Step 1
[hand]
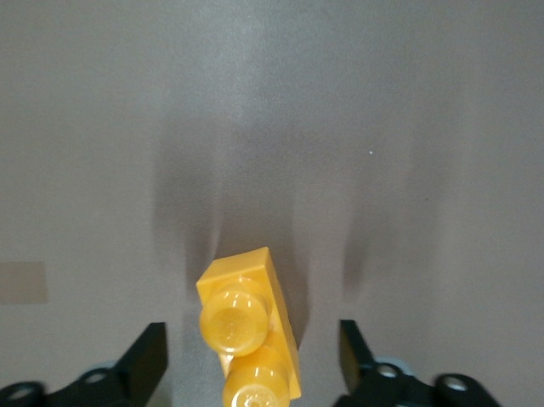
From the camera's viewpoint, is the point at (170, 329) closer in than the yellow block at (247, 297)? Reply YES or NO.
NO
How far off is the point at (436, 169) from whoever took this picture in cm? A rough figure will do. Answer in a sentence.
Along the camera's viewing axis, the point at (436, 169) is 16 centimetres out.
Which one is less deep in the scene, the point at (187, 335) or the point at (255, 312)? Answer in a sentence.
Checking the point at (187, 335) against the point at (255, 312), the one with less depth is the point at (255, 312).
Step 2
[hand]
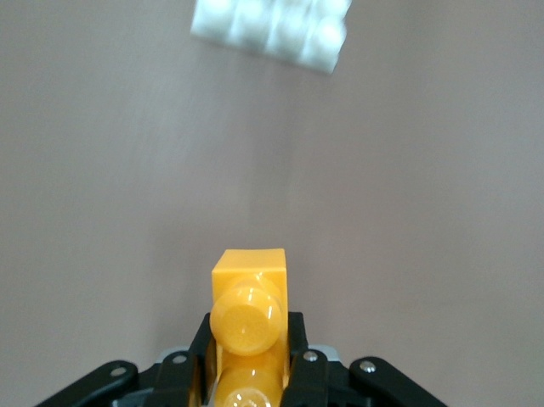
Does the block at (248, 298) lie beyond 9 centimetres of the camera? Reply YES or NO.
YES
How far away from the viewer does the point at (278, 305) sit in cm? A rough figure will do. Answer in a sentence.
Looking through the camera, the point at (278, 305) is about 13 centimetres away.
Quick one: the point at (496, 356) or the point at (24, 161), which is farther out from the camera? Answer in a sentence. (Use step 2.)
Out of the point at (24, 161) and the point at (496, 356), the one further from the camera is the point at (496, 356).
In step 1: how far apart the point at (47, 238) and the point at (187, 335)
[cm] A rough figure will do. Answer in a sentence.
The point at (47, 238) and the point at (187, 335) are 9 centimetres apart.
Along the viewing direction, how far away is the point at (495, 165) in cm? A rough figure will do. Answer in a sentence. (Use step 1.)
The camera sees the point at (495, 165) at a depth of 16 centimetres.
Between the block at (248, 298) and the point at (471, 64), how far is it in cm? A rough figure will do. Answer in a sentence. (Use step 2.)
The distance separating the point at (471, 64) and the block at (248, 298) is roughly 35 centimetres.
